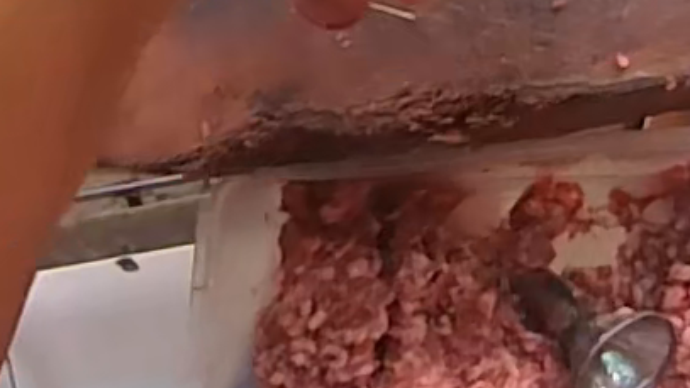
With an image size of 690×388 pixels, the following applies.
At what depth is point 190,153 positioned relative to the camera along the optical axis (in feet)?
1.273

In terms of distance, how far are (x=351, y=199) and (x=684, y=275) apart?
16.0 centimetres

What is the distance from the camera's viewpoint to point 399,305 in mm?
456

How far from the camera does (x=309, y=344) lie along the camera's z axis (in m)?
0.442

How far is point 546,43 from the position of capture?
36.2 centimetres

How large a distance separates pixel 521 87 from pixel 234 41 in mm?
113

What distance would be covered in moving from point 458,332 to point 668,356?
101 millimetres

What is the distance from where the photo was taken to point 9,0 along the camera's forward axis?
24.5 centimetres

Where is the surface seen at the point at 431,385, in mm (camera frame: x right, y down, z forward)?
(39, 86, 421)

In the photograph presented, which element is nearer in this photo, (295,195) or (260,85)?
(260,85)

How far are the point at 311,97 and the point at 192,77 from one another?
0.158ft

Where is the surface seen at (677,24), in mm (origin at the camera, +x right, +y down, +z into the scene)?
(127, -65, 354)

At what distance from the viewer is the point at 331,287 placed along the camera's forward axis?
440mm

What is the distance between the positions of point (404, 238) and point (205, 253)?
9.4 centimetres

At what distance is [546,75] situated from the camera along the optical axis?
36.2cm

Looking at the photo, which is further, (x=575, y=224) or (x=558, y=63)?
(x=575, y=224)

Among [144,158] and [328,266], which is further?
[328,266]

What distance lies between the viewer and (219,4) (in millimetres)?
382

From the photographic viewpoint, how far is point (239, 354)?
46.1 centimetres

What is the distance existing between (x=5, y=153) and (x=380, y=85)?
0.146 meters

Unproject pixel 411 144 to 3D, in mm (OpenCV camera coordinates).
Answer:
(27, -19, 379)
